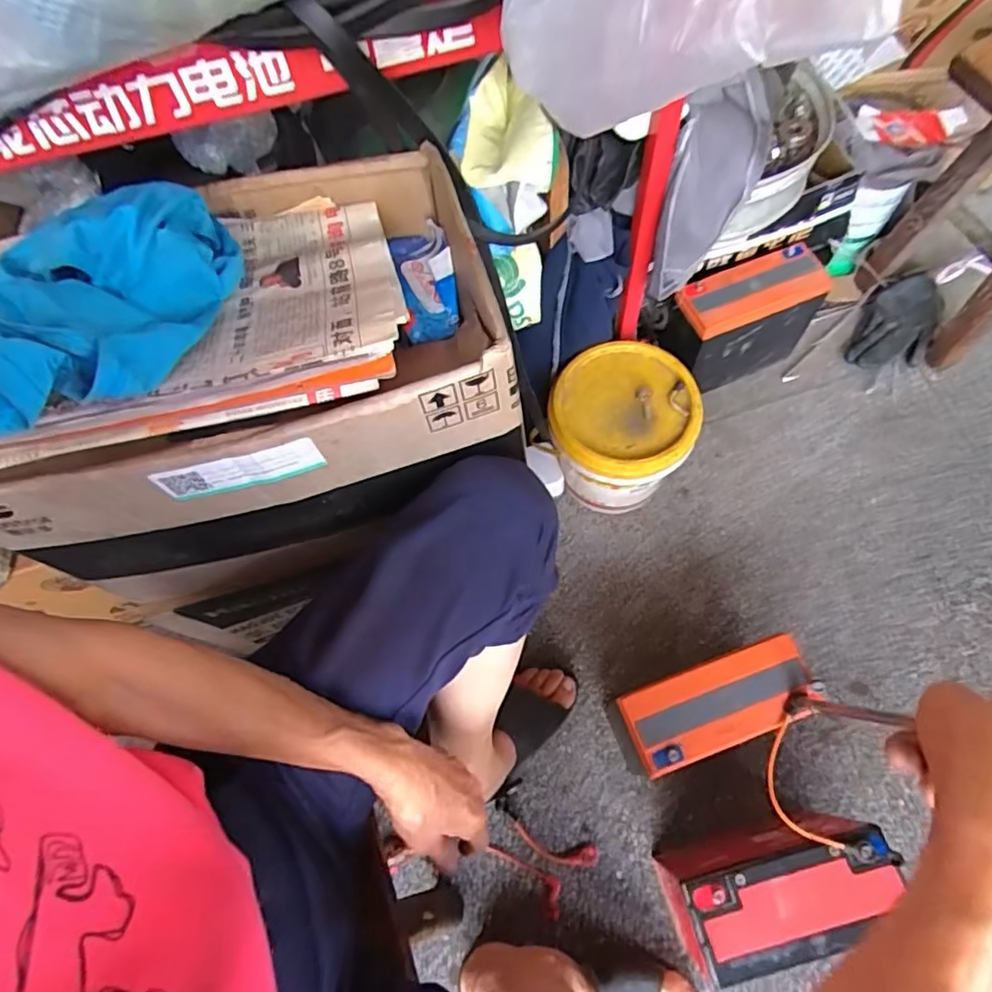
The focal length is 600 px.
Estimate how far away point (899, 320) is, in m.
0.833
